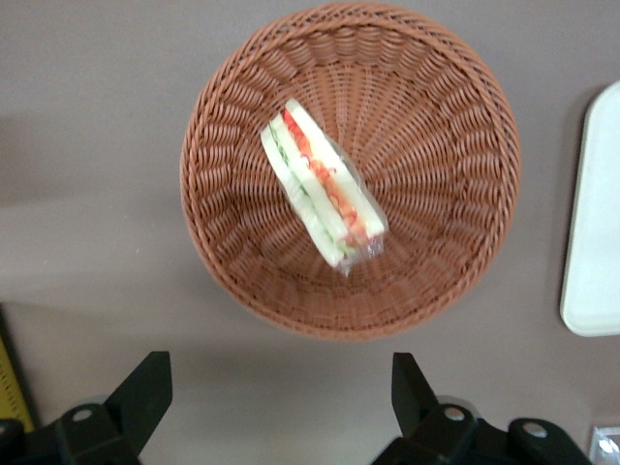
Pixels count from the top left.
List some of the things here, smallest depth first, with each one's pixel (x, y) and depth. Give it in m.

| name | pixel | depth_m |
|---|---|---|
| wrapped sandwich | [344, 223] | 0.261 |
| brown wicker basket | [429, 128] | 0.347 |
| white plastic tray | [590, 303] | 0.415 |

